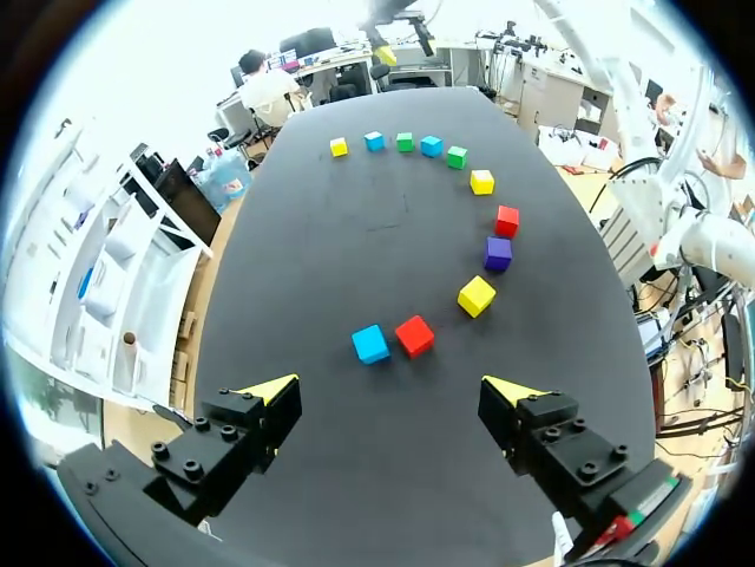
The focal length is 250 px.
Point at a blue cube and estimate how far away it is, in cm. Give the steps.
Position in the image: (369, 344)
Opposite edges: (355, 351), (385, 339)
Span in pixels = √((385 − 355)² + (351 − 339)²) = 32 px
Physical span ≈ 3.3 cm
Distance from the camera = focal length × physical span ÷ span in pixels = 250 × 3.3 ÷ 32 = 25.8 cm
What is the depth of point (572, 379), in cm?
22.3
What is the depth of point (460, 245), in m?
0.33
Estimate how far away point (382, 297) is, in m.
0.31
